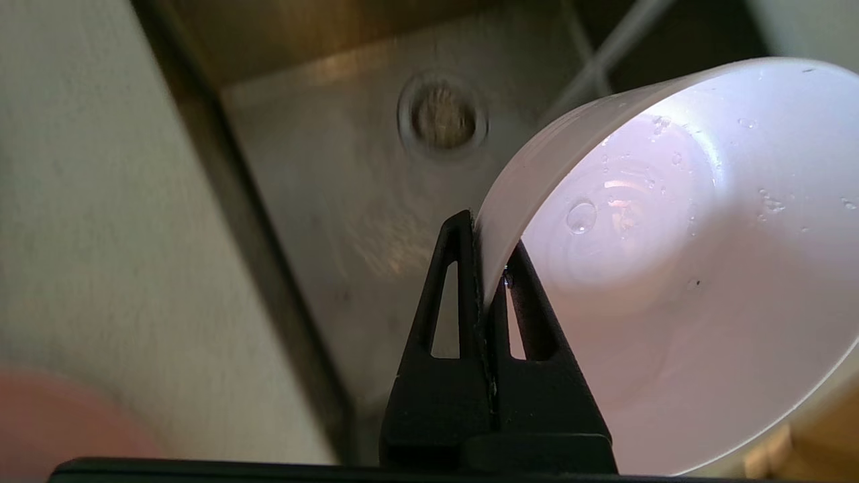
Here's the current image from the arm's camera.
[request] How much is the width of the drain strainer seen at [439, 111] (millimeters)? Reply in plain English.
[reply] A gripper closing on the drain strainer seen at [439, 111] needs an opening of about 111 millimeters.
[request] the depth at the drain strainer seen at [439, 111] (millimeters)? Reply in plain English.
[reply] The z-distance from the camera to the drain strainer seen at [439, 111] is 542 millimeters.
